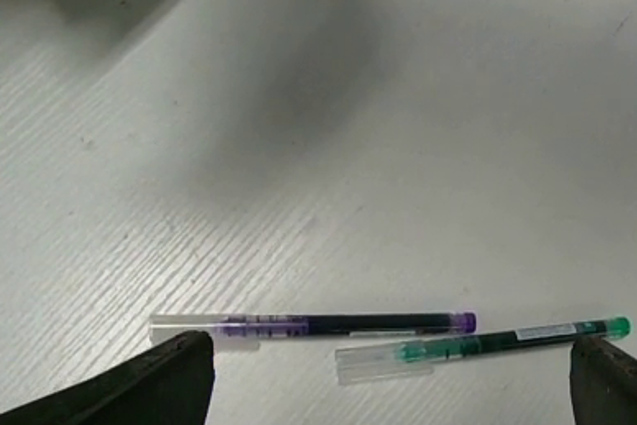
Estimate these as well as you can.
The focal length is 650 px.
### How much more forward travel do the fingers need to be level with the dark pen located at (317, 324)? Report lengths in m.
0.082 meters

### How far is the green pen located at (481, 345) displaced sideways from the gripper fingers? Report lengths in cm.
right: 3.7 centimeters

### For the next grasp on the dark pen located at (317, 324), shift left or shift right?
left

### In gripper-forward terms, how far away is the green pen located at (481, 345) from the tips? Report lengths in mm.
81 millimeters

